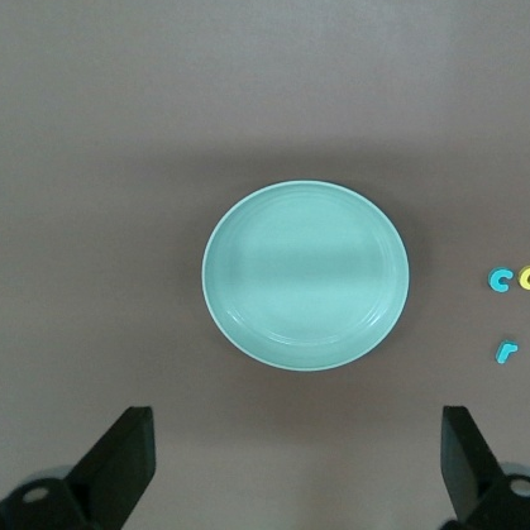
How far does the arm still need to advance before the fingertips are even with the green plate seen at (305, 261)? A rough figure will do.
0.32 m
